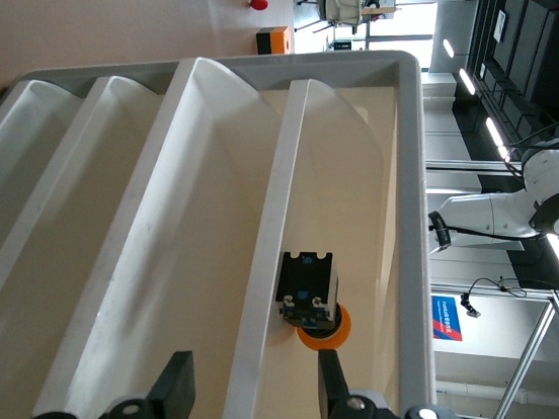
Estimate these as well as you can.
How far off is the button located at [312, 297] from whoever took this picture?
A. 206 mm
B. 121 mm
A.
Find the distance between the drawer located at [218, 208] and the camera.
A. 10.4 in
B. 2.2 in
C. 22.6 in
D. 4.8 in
A.
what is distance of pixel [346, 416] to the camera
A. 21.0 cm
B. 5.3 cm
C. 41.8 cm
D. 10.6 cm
D.
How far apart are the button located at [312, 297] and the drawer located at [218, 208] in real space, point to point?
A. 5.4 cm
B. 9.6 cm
B.
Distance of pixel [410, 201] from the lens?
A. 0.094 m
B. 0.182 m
B.
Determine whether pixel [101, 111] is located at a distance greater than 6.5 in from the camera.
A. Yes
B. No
A.
